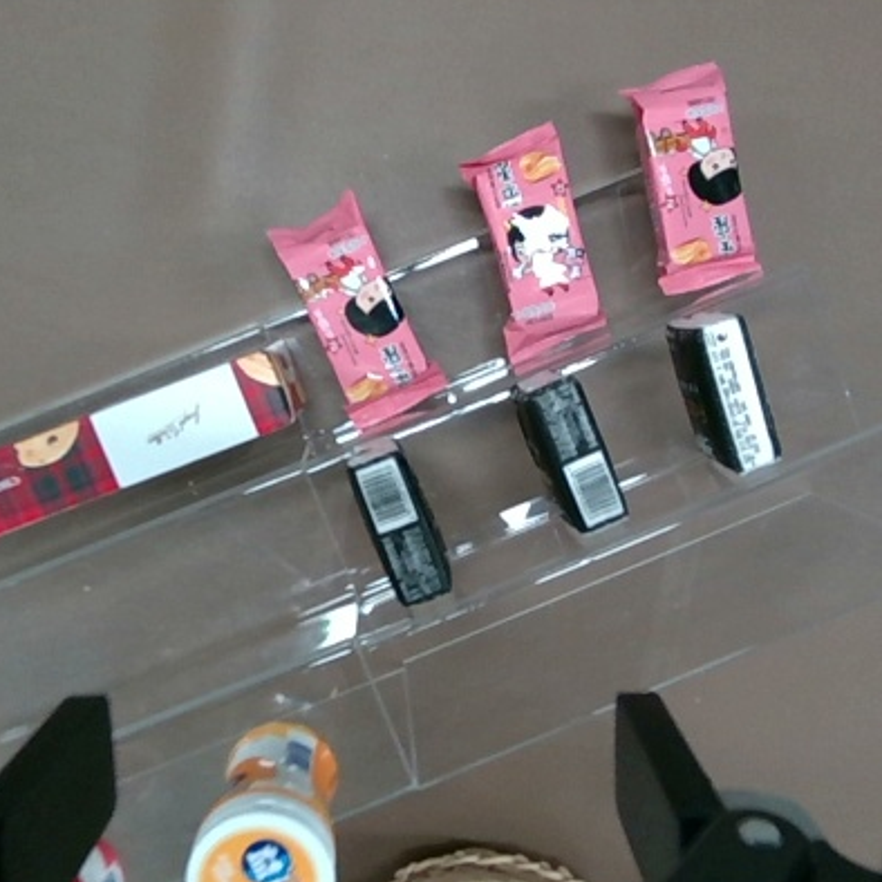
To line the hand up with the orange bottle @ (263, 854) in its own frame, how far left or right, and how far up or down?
52 mm to the left / 133 mm down
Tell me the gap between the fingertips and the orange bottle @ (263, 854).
206 mm
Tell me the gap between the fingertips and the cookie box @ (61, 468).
319 mm
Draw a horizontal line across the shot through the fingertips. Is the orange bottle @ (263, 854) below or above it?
below
